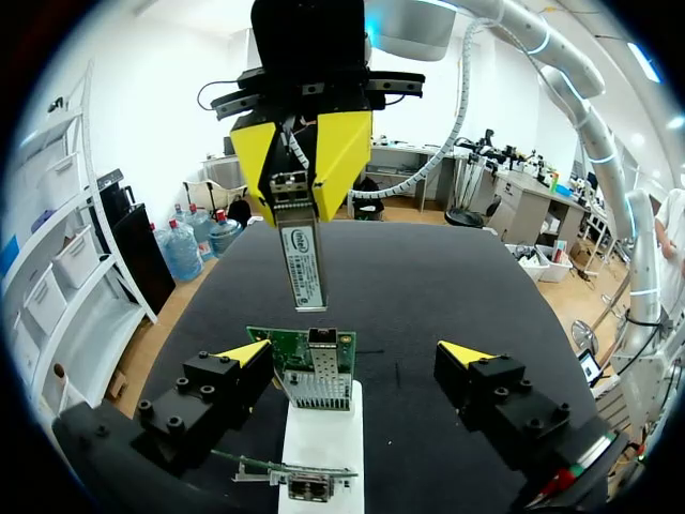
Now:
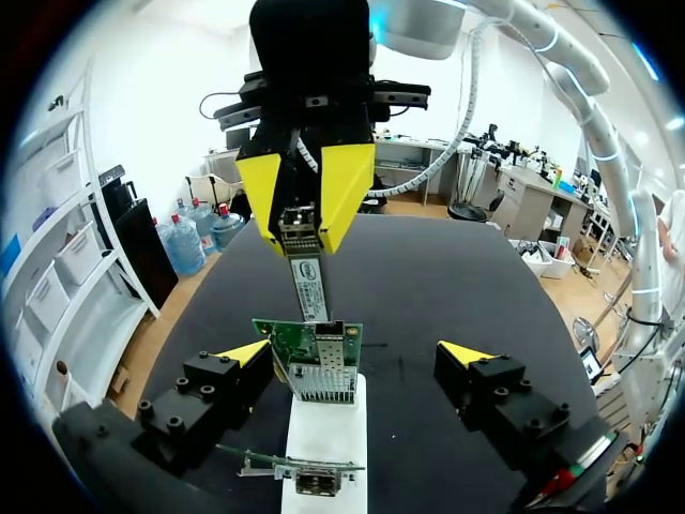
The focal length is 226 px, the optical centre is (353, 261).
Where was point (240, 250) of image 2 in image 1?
[237, 254]
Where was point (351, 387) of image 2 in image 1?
[346, 394]
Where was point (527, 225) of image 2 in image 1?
[524, 229]
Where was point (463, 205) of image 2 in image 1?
[460, 210]
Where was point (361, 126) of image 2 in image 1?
moved
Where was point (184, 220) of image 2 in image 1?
[182, 225]
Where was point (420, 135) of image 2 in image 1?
[416, 141]
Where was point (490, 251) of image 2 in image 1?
[487, 255]
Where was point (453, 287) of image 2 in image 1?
[450, 292]
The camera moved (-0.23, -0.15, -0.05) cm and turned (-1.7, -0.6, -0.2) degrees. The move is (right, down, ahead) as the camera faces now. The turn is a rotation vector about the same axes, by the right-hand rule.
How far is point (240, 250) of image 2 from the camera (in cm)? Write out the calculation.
Match in image 1: (237, 254)
Lens distortion: too large to triangulate
Estimated depth ≈ 43.7 cm
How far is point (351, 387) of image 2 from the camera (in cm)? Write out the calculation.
Match in image 1: (346, 394)
Lens distortion: too large to triangulate
Estimated depth ≈ 16.7 cm
